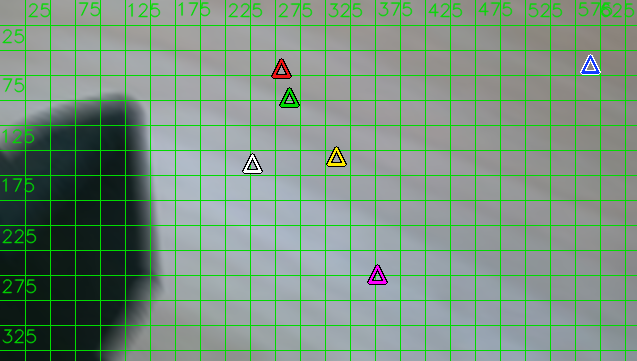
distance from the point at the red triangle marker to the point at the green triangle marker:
0.7 centimetres
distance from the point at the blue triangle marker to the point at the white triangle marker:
6.4 centimetres
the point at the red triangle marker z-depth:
15.4 centimetres
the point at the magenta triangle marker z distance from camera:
13.3 centimetres
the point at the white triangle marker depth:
14.7 centimetres
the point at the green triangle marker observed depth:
15.1 centimetres
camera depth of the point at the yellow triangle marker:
14.4 centimetres
